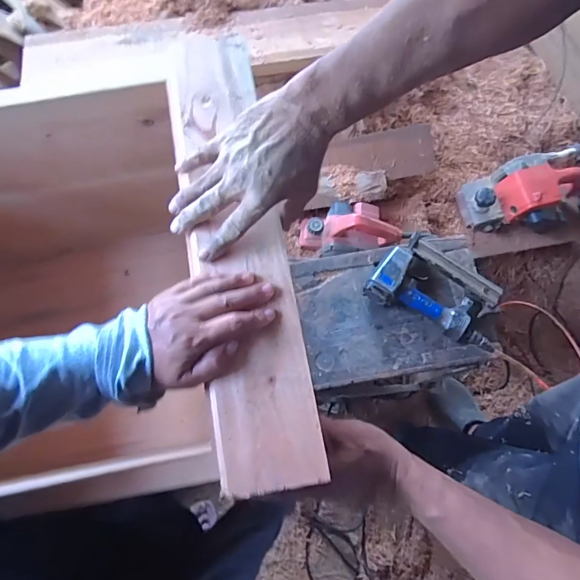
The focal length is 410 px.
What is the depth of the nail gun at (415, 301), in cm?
77.4
